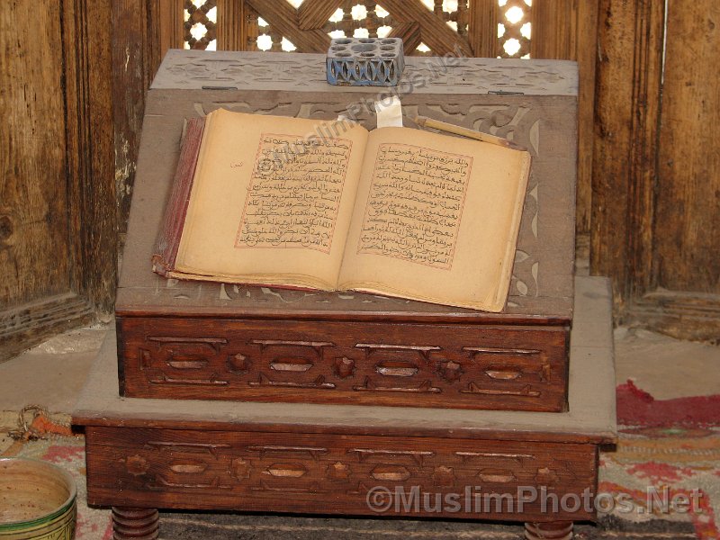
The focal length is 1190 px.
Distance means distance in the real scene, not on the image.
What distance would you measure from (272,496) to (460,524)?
0.60 m

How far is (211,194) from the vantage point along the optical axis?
2641mm

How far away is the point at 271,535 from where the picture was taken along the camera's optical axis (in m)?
2.94

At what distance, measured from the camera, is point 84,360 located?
399cm

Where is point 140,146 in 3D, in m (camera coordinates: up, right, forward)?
(0.29, -0.51, 2.75)

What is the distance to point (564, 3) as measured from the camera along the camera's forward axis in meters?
3.91

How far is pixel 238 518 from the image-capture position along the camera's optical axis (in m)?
3.03

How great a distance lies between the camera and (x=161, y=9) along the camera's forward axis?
4016 millimetres

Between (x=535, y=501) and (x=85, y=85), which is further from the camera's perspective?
(x=85, y=85)

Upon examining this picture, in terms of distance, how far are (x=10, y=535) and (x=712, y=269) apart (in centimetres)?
257

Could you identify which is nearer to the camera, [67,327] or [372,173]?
[372,173]

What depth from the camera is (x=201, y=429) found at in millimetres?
2574

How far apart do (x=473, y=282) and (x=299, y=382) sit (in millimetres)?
445

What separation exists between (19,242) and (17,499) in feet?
4.65

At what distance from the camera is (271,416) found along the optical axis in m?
2.56

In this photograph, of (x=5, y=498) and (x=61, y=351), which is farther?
(x=61, y=351)

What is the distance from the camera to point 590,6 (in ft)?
12.9

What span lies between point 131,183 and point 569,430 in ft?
7.12

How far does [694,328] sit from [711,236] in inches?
12.8

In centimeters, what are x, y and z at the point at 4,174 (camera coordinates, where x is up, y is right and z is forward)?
(31, -117, 390)

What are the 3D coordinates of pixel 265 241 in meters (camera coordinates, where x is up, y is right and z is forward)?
(0.06, -0.21, 2.60)
